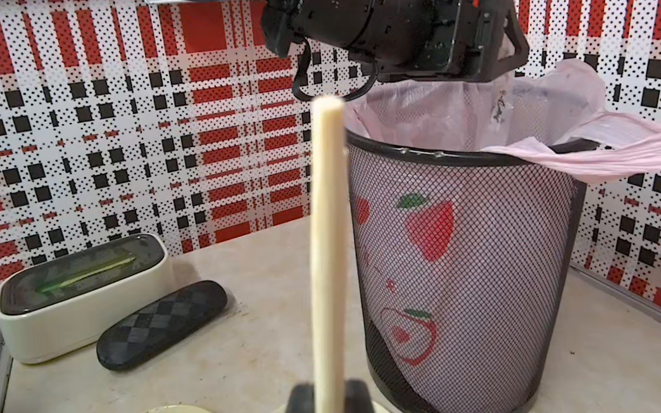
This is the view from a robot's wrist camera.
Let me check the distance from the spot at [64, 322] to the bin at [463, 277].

Best guess: 46.9 centimeters.

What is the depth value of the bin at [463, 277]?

34.7 centimeters from the camera.

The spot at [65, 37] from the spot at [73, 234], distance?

Just about 28.8 centimeters.

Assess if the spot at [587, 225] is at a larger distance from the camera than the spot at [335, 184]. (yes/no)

yes

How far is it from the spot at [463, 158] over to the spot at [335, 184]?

About 24.1 centimeters apart.

